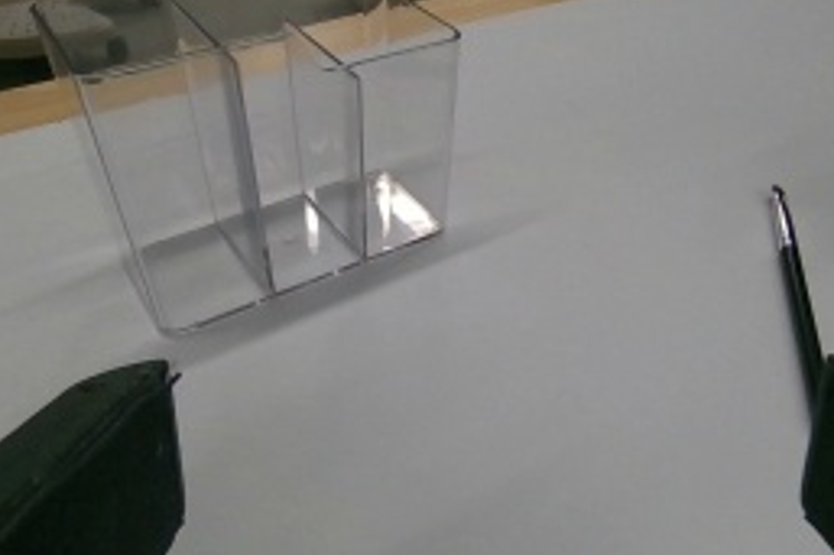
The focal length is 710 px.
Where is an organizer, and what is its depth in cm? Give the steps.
Pixel: (264, 82)
Edges: (103, 171), (458, 37)
Apparent size = sqrt((458 - 103)**2 + (171 - 37)**2) = 379 px
Actual size ~ 12.6 cm
Distance = focal length * actual size / apparent size = 710 * 12.6 / 379 = 23.6 cm
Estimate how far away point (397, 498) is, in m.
0.215
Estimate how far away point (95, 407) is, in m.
0.079
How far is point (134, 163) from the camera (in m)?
0.210
